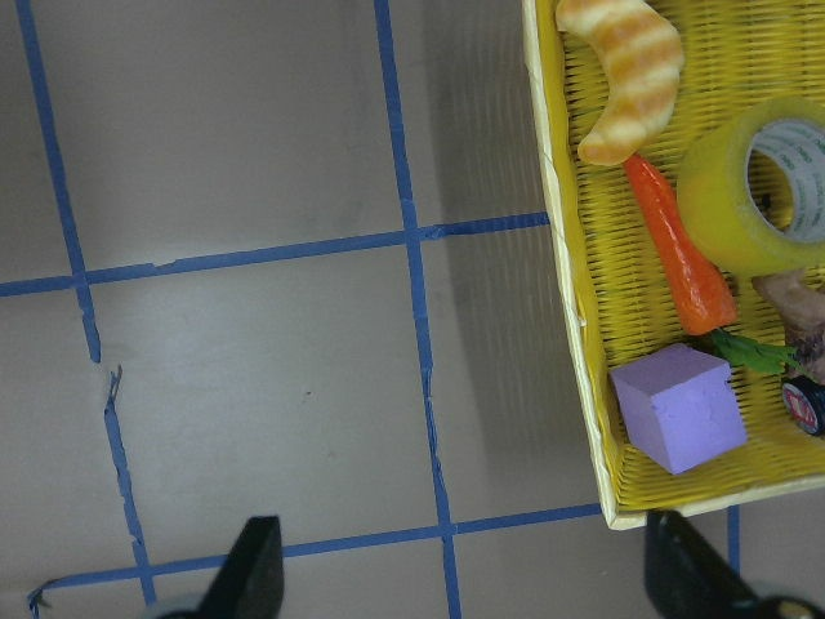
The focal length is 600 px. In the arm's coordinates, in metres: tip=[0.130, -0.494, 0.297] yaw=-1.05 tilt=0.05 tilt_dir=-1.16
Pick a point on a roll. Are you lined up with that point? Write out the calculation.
Roll: pixel (726, 225)
Going straight down, the gripper lands at: (415, 346)
Error right in the picture ≈ 0.194 m
Error up in the picture ≈ 0.083 m
Picture right, in the arm's axes = (cos(yaw), sin(yaw)) = (cos(-1.05), sin(-1.05)) = (0.498, -0.867)
Picture up, in the arm's axes = (-sin(yaw), cos(yaw)) = (0.867, 0.498)
Move = error right × picture right + error up × picture up = 0.194 × (0.498, -0.867) + 0.083 × (0.867, 0.498) = (0.169, -0.127) m
Goal = tip + move = (0.130, -0.494) + (0.169, -0.127) = (0.299, -0.621) m
Distance to move = √(0.169² + (-0.127)²) = 0.211 m
Lined up (within 0.02 m)? 0.211 ≥ 0.02, so no
